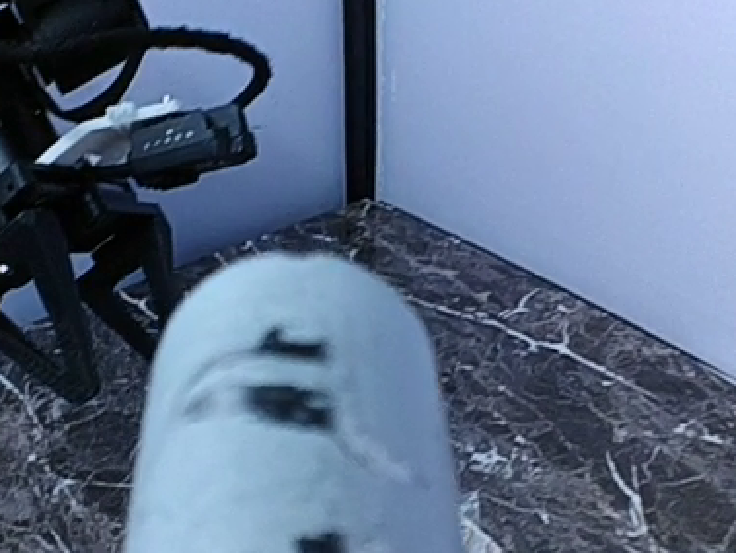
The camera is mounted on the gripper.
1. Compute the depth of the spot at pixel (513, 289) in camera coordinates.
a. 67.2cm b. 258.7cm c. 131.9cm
a
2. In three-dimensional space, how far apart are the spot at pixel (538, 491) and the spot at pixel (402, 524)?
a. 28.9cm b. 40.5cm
b
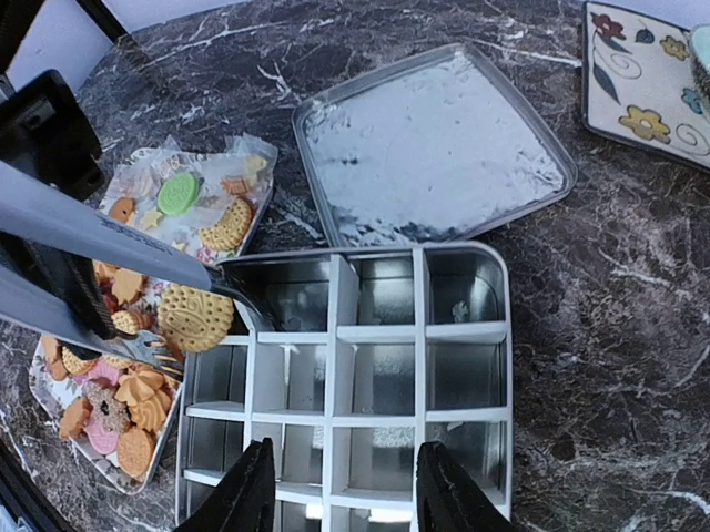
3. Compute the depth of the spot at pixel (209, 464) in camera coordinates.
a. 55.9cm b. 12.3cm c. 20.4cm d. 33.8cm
c
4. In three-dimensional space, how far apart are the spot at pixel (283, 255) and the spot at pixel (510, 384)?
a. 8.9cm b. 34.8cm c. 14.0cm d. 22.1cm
c
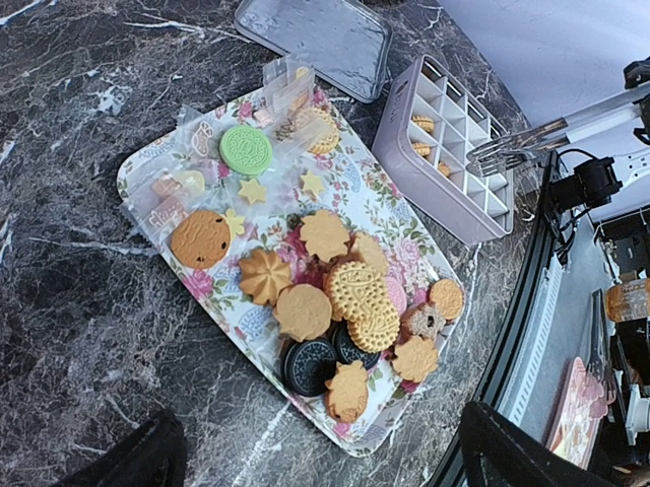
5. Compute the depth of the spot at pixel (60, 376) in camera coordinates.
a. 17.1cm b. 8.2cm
a
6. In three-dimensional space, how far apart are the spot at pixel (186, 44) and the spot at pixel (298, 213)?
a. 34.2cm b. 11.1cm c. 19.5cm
c
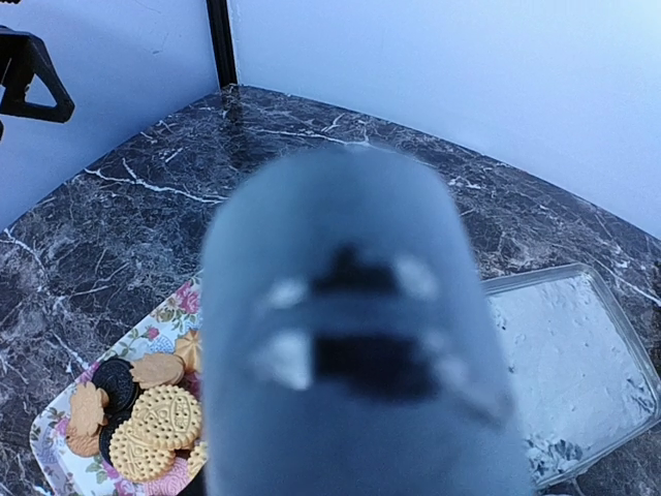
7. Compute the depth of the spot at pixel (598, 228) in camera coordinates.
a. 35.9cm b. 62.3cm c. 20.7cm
a
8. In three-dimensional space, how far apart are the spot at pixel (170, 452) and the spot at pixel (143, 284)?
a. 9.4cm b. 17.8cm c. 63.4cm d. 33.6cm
b
